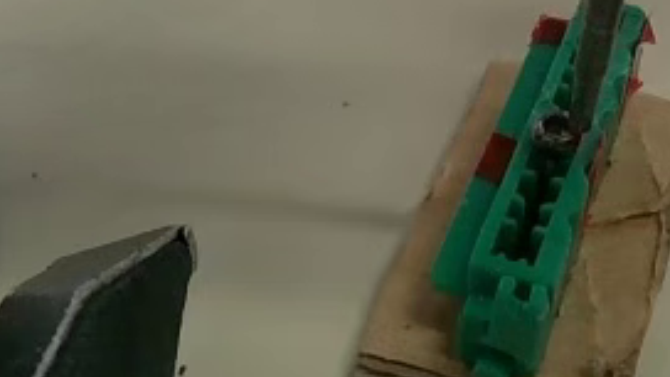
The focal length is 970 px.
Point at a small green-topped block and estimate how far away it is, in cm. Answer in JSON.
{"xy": [508, 250], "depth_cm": 9.6}
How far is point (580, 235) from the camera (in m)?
0.106
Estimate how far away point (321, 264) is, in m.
0.108
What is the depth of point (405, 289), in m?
0.103
